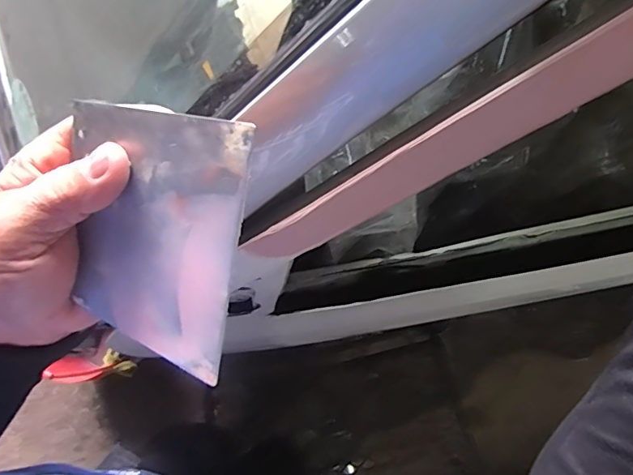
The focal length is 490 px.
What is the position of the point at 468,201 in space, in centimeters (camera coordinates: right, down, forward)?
(23.5, -5.6, 74.7)

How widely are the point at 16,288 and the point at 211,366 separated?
0.294ft

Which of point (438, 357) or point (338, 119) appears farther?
point (438, 357)

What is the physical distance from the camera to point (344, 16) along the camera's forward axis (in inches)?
8.76

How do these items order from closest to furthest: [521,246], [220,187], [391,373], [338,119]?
[220,187], [338,119], [521,246], [391,373]

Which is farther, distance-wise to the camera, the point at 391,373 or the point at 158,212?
the point at 391,373

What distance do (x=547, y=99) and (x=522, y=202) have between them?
1.822 ft

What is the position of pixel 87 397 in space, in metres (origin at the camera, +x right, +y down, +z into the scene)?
(-0.835, 0.583, 1.792)

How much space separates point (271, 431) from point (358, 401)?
265 mm

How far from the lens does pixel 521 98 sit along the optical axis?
22.0 cm

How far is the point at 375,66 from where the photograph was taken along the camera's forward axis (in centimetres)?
25.6

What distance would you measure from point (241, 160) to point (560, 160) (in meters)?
0.644

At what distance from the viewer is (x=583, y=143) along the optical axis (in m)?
0.671

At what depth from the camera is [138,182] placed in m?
0.210

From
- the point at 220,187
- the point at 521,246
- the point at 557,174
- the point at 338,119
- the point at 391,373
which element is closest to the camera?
the point at 220,187

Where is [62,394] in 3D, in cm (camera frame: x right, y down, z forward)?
(-93.8, 57.8, 181.6)

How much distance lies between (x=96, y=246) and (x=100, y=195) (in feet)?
0.119

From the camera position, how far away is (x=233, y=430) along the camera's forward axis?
4.121ft

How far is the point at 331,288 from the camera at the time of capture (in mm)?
605

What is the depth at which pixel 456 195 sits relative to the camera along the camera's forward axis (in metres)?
0.745

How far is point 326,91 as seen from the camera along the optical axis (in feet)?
0.882

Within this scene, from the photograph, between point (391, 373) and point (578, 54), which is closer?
point (578, 54)
